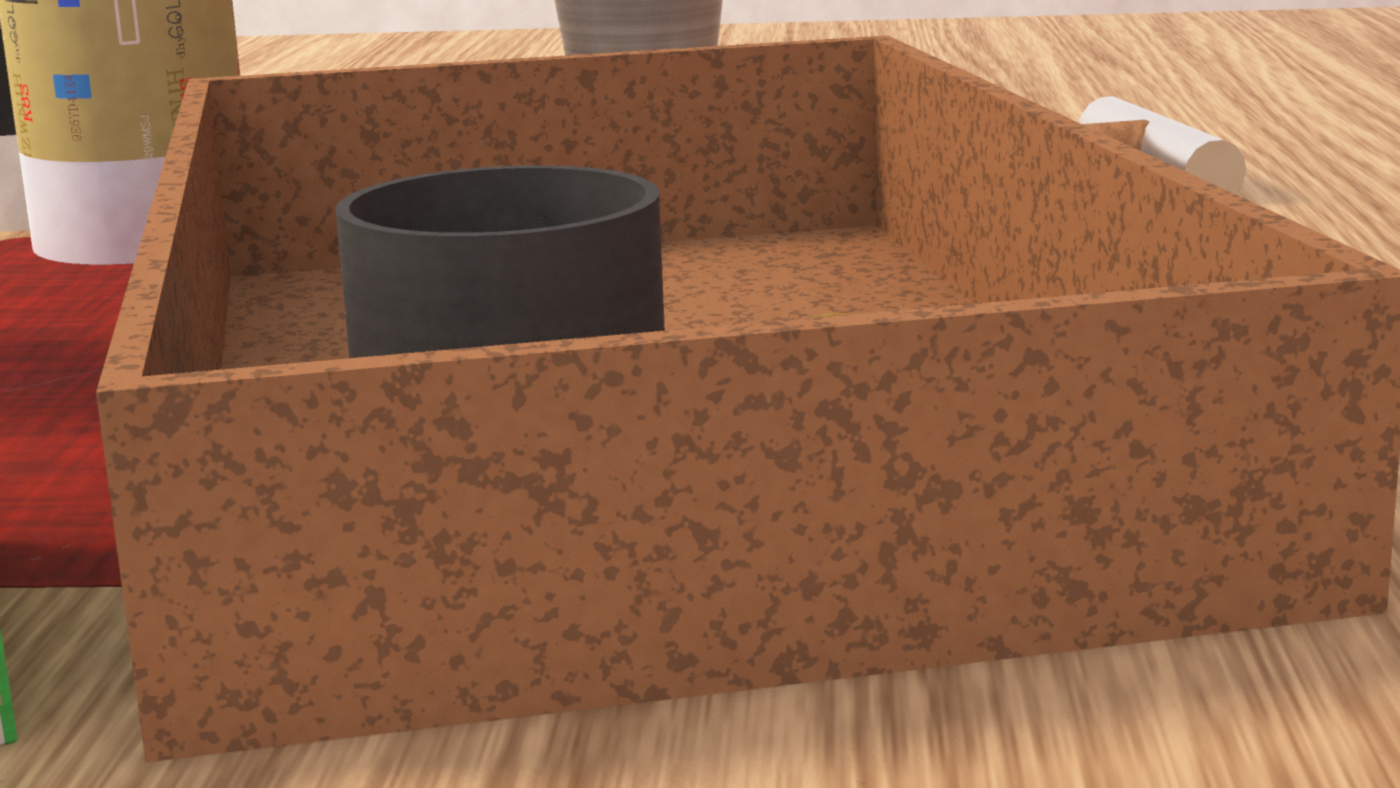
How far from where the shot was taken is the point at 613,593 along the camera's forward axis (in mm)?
395

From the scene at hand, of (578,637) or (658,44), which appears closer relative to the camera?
(578,637)

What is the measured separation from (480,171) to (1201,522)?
0.19m

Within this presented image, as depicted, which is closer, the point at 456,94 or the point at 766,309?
the point at 766,309

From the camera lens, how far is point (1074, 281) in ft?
1.89

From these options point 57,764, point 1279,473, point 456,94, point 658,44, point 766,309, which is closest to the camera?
point 57,764

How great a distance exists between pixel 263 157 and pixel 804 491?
0.39m

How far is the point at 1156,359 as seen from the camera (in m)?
0.40

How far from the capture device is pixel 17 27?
0.76 metres

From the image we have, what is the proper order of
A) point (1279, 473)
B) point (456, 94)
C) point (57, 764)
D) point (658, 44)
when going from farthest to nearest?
point (658, 44) → point (456, 94) → point (1279, 473) → point (57, 764)

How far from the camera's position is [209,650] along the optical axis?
1.253 feet

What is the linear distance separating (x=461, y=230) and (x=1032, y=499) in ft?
0.53

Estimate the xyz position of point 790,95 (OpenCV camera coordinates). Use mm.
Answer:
(34, -113, 756)

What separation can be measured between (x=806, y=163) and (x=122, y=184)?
261mm

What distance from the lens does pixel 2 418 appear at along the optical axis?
1.948ft

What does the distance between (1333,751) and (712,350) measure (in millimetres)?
139

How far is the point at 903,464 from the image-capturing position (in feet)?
1.31

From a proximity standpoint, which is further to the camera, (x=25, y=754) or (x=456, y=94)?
(x=456, y=94)

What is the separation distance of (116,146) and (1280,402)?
49.5cm

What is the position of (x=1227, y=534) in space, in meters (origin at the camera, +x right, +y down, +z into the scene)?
(0.110, 0.029, 0.418)

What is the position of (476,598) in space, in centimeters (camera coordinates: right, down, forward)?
(-4.3, 4.0, 39.0)

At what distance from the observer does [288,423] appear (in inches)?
14.64

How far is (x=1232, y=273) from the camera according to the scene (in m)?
0.47
